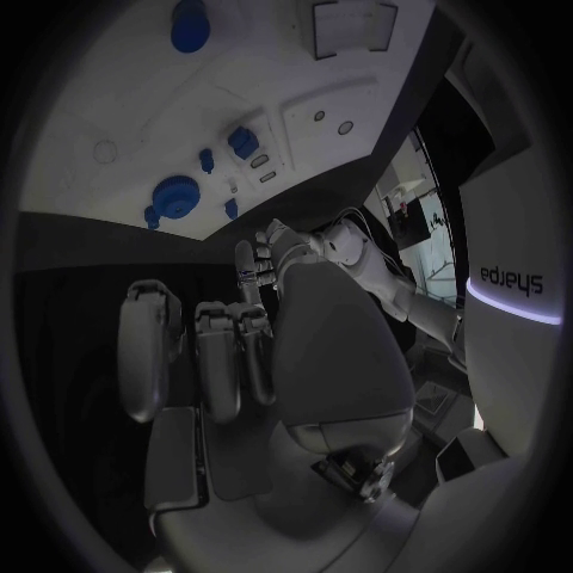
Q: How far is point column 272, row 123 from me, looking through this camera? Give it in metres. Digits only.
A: 0.143
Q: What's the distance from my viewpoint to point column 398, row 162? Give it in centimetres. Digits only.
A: 100.7
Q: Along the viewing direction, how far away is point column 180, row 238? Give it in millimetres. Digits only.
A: 277
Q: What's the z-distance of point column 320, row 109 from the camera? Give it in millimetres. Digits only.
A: 133
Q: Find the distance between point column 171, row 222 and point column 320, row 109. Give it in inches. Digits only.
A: 9.8
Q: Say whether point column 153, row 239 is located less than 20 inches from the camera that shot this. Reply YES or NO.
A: YES
